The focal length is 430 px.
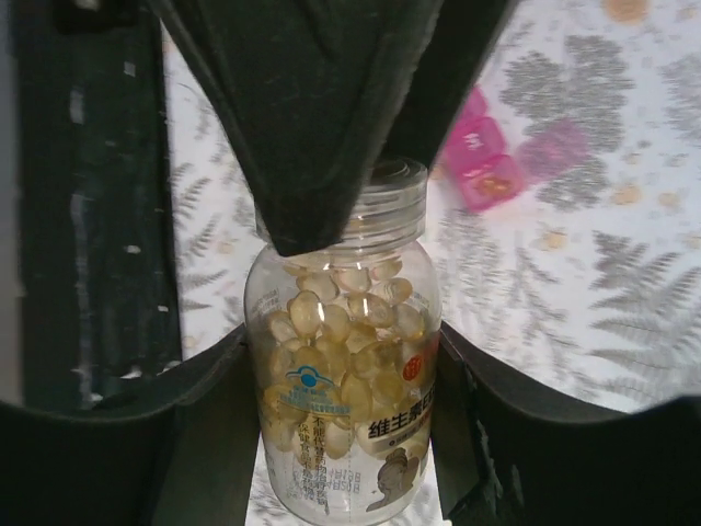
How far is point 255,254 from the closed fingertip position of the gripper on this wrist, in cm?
18.0

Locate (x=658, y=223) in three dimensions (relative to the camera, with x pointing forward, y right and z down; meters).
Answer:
(0.286, 0.207, -0.030)

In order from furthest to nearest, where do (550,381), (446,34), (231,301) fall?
(231,301) → (550,381) → (446,34)

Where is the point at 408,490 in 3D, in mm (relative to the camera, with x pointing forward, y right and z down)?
(114, 15, 59)

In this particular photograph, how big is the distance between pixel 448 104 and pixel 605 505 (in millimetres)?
86

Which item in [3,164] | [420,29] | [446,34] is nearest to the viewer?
[420,29]

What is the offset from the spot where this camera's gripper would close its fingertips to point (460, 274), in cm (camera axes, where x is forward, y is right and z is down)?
(14.7, 7.7, -1.5)

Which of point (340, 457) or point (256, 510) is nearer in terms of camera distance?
point (340, 457)

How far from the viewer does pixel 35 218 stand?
0.336 metres

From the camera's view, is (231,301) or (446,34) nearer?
(446,34)

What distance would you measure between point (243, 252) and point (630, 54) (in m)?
0.310

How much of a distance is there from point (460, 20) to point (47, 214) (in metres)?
0.357

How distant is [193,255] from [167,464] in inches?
10.67

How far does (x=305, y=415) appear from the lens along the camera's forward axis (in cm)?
9.9

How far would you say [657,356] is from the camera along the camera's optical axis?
0.906 ft

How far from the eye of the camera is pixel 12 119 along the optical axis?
1.149 feet

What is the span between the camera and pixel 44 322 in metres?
0.325

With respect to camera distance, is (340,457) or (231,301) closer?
(340,457)

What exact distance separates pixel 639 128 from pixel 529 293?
0.454ft

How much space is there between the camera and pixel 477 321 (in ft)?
0.955

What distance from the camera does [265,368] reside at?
0.103 meters

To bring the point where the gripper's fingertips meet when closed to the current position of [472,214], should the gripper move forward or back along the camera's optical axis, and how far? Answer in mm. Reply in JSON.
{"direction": "forward", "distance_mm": 151}

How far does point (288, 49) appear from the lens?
64 mm

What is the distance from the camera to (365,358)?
0.311ft

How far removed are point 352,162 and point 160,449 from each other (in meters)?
0.052

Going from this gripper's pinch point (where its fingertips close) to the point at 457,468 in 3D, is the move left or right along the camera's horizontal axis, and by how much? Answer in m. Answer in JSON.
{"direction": "right", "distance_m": 0.026}

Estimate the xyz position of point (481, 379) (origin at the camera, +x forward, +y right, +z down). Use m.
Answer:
(0.088, 0.027, 0.023)
